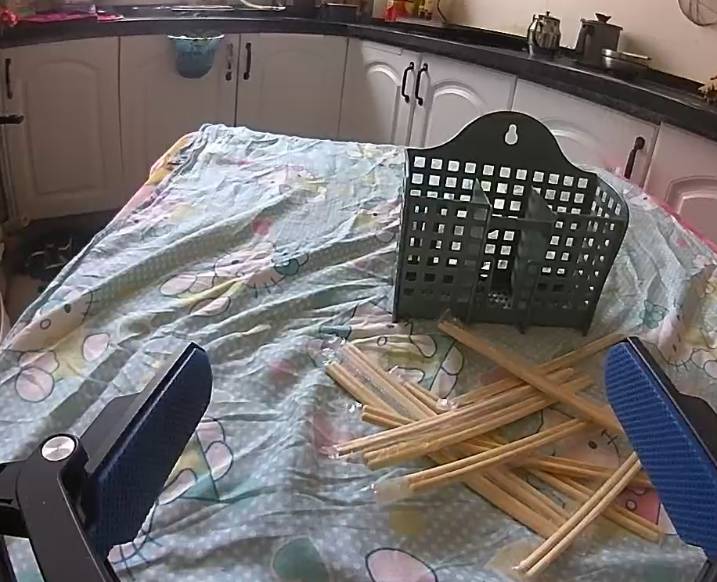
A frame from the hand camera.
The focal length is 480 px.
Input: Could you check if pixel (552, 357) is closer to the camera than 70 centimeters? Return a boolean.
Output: True
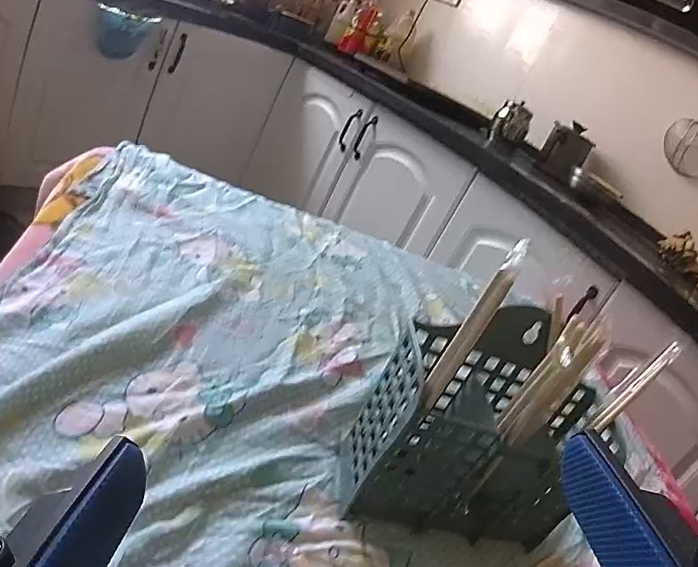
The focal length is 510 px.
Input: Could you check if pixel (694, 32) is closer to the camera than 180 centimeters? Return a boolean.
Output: True
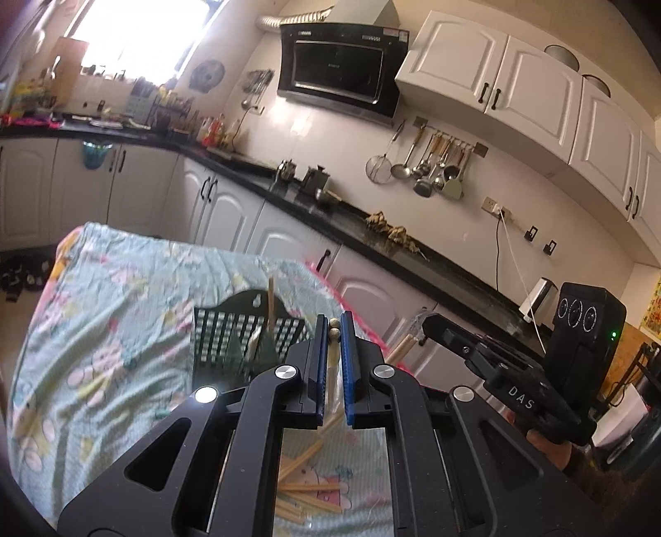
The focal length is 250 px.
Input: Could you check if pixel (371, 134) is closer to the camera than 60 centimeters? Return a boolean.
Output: False
